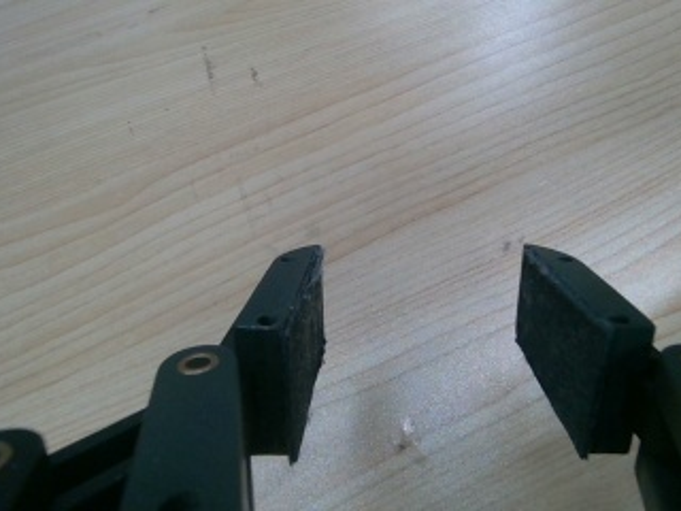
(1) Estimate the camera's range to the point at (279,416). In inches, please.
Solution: It's 3.0in away.
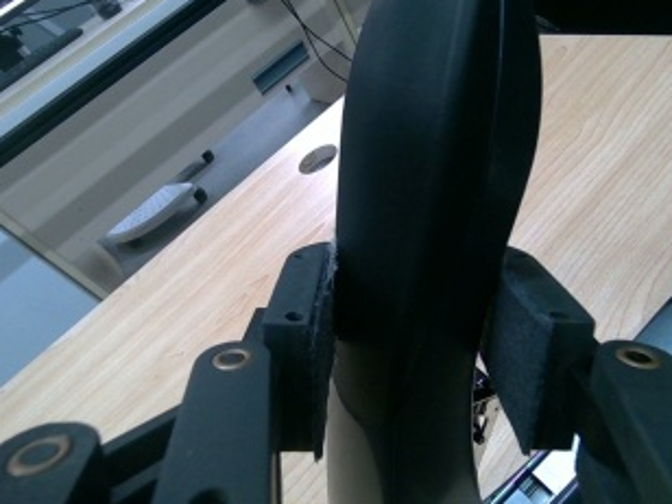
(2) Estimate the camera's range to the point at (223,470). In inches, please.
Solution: It's 2.0in away.
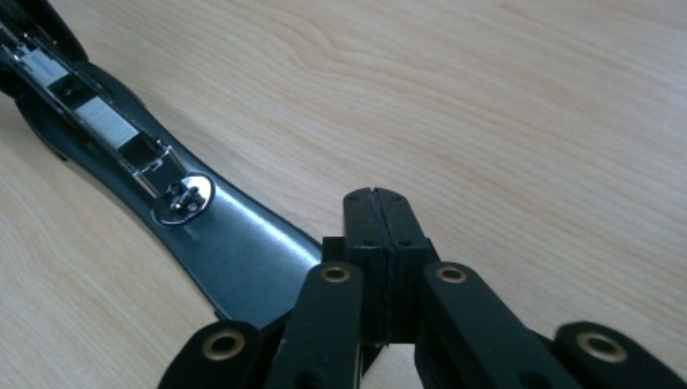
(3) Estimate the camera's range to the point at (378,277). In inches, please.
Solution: It's 2.9in away.
